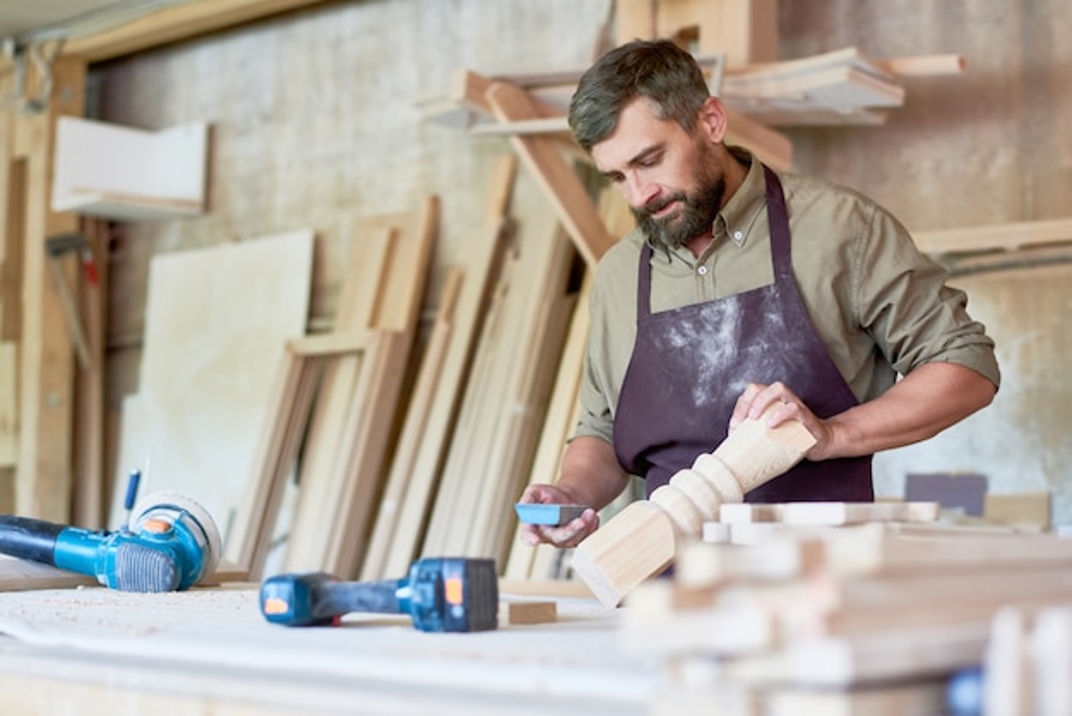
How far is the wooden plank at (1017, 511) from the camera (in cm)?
453.1
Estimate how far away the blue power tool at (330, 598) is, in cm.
183.8
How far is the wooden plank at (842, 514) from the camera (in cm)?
199.4
